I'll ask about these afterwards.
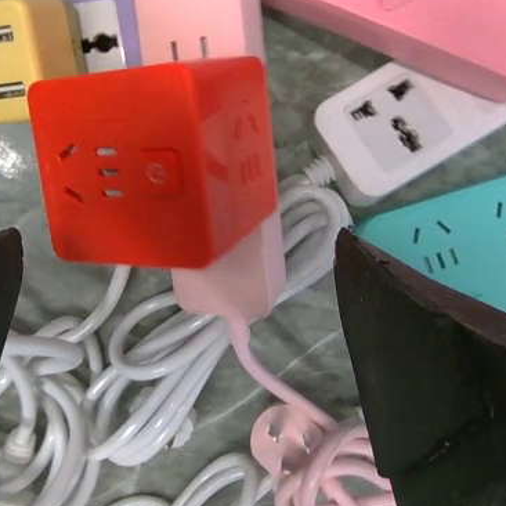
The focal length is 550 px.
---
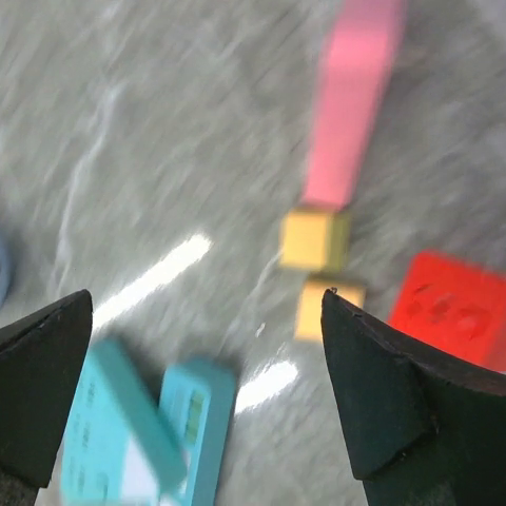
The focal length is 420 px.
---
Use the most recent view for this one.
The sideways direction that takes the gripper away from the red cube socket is left.
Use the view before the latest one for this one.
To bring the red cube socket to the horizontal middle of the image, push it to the right.
